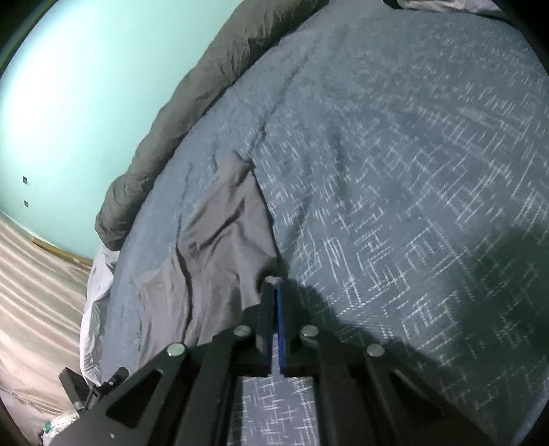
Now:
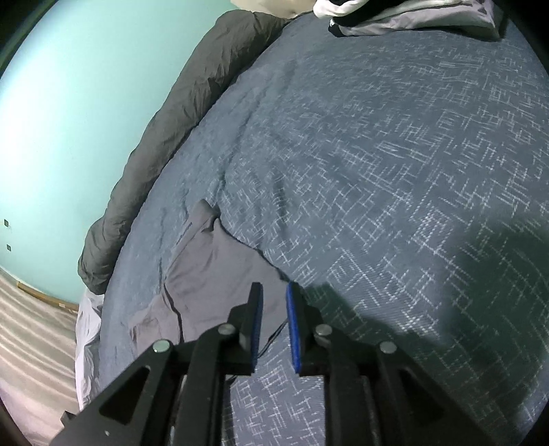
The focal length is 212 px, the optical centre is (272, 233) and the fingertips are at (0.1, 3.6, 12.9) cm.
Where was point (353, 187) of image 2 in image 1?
[438, 147]
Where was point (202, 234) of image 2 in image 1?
[228, 189]
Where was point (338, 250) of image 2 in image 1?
[421, 220]
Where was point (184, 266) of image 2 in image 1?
[201, 224]
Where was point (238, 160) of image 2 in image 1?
[283, 111]
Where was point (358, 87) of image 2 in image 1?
[428, 52]
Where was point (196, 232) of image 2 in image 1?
[221, 187]
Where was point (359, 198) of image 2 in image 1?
[447, 161]
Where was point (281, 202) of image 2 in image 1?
[339, 155]
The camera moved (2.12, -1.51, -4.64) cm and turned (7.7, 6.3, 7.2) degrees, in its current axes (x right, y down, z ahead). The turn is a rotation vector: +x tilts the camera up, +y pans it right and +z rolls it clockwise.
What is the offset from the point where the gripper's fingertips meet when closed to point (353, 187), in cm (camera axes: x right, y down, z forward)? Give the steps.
In image 1: (438, 147)
Lens distortion: too large to triangulate
Estimated depth ≈ 16.0 cm
Right of the camera ≈ 6.6 cm
Down from the camera ≈ -3.8 cm
From the fingertips = (right, down, depth) − fingertips = (6.6, -3.8, 16.0) − (0.1, 3.6, 12.9) = (6.5, -7.4, 3.1) cm
Would the fingertips close on that exact spot? no
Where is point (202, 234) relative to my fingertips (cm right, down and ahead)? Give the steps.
In image 1: (228, 189)
Lens distortion: small
Corrected for the turn = (228, 189) rotated by (-7.7, -6.3, -7.2) degrees = (201, 225)
Parallax in y = 225 − 234 = -9 px, too small to triangulate
Estimated depth ≈ 28.7 cm
Right of the camera ≈ -9.9 cm
Down from the camera ≈ 0.2 cm
From the fingertips = (right, down, depth) − fingertips = (-9.9, 0.2, 28.7) − (0.1, 3.6, 12.9) = (-10.0, -3.4, 15.8) cm
Would the fingertips close on that exact spot? no
